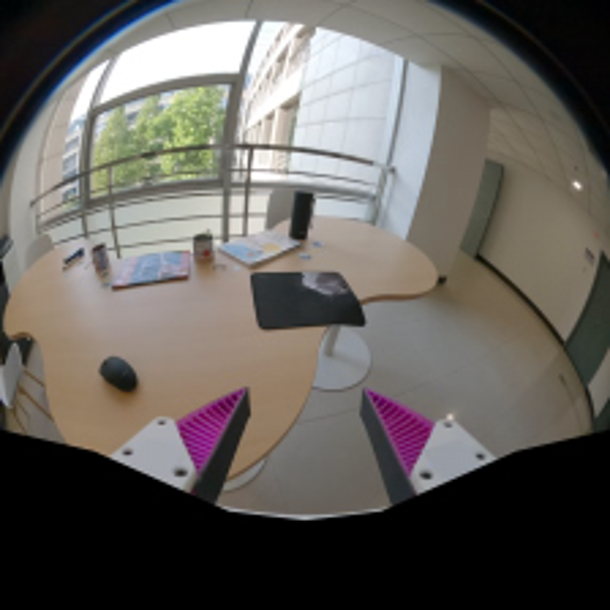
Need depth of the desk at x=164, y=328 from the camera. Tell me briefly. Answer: Somewhere near 0.49m.
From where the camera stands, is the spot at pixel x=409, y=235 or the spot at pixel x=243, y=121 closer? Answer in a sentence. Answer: It looks like the spot at pixel x=243, y=121 is nearer.
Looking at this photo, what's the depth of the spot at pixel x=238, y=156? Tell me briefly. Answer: 1.65m or so.
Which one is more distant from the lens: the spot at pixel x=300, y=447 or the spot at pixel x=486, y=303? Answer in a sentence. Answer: I'd go with the spot at pixel x=486, y=303.
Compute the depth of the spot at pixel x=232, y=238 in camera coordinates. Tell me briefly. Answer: Depth: 2.09m.
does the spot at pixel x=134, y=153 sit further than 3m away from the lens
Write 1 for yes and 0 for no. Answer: 0
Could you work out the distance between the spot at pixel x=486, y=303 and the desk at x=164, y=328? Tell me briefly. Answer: Straight line: 3.30m.
